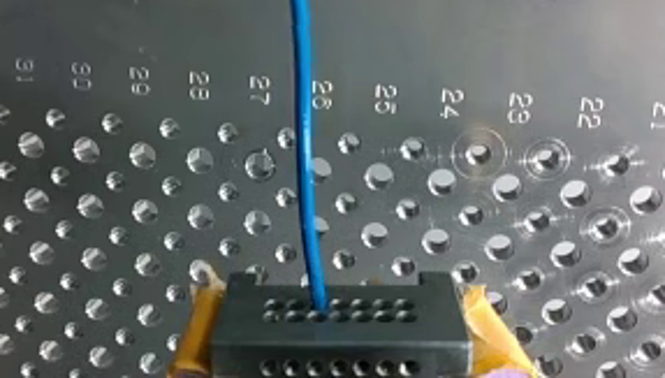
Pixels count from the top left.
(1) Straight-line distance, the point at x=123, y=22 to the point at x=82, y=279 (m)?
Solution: 0.094 meters.
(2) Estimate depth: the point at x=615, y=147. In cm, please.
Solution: 20.8 centimeters.
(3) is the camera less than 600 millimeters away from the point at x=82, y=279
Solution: Yes.
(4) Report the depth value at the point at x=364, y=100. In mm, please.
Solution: 217 millimeters.
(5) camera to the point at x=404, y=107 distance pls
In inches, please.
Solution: 8.5 inches.
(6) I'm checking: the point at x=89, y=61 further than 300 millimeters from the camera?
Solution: No.
